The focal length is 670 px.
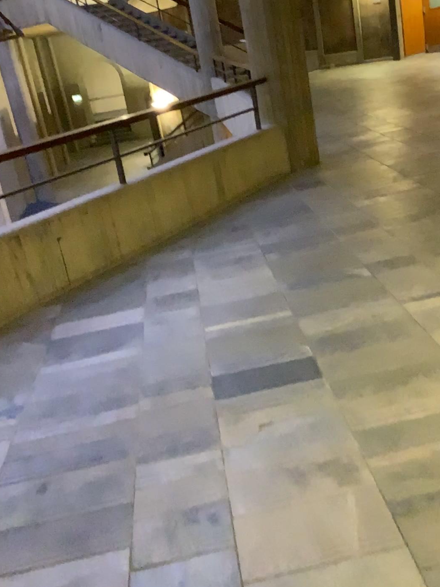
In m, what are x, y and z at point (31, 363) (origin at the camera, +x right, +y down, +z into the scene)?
(-0.92, 0.34, 3.38)

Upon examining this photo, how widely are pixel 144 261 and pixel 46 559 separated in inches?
105

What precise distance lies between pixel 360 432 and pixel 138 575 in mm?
866

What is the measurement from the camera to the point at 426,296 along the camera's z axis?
3209 millimetres

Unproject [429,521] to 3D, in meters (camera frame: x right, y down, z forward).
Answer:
(0.58, 0.63, 1.89)

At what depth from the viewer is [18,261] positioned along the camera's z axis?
4.01 meters

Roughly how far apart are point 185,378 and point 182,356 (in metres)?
0.22

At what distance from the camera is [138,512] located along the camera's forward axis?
2.17 metres

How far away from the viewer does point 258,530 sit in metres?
2.00

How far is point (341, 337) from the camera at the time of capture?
3.00 meters

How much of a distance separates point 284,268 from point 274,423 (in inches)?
61.5

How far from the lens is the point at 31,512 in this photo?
228 cm

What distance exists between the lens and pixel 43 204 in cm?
425

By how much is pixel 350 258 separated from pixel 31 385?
1861mm

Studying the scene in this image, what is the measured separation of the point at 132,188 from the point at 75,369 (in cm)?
183

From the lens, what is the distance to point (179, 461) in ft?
7.82

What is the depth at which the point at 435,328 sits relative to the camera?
2905 mm

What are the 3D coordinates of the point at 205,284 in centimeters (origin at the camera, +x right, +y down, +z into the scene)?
(-9, -6, 392)
